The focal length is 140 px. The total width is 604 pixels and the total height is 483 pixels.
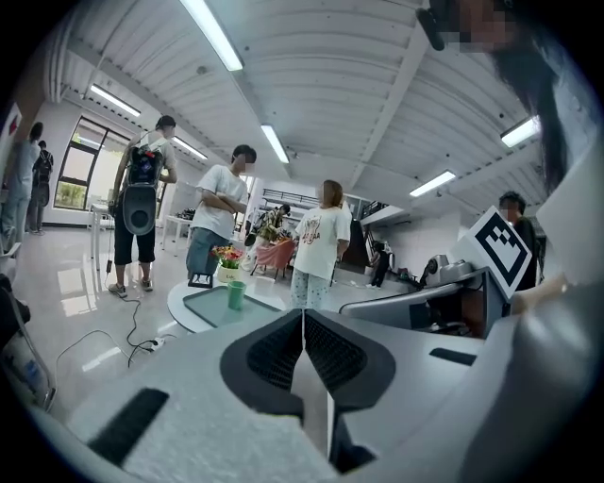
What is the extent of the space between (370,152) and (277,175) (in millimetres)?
2929

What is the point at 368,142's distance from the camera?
202.6 cm

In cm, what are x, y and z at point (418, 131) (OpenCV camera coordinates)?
(168.2, -159.1, 142.0)

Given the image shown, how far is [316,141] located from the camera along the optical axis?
8.023ft

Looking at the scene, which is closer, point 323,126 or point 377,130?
point 377,130

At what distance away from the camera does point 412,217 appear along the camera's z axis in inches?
173.50

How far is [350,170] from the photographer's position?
3151 millimetres

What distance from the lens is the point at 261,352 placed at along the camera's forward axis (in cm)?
6.1

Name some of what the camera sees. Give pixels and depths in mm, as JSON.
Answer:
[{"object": "cup", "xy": [236, 294], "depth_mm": 472}]

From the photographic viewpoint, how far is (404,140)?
1.707 meters

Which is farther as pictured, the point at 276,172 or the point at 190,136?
the point at 276,172

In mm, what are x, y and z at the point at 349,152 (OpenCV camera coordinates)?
(947, -1794, 2545)

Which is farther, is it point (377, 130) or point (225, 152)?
point (225, 152)

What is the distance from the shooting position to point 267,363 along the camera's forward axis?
6.3 centimetres

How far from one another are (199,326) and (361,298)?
323.7 cm

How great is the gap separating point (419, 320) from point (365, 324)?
0.045 m

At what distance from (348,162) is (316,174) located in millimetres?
1111

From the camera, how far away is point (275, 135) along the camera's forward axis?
79.61 inches
